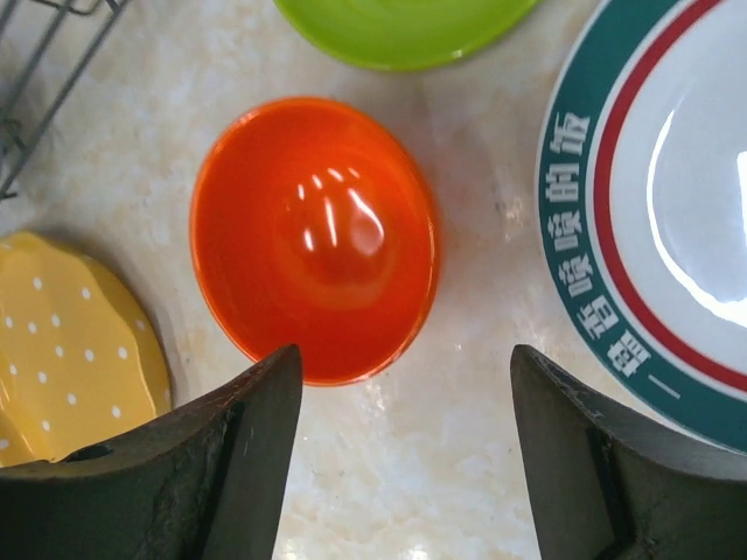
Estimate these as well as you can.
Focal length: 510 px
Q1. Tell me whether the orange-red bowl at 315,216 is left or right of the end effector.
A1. Left.

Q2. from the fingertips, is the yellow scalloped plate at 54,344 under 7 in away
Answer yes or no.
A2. No.

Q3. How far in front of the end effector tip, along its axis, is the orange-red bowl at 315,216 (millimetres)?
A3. 86 mm.

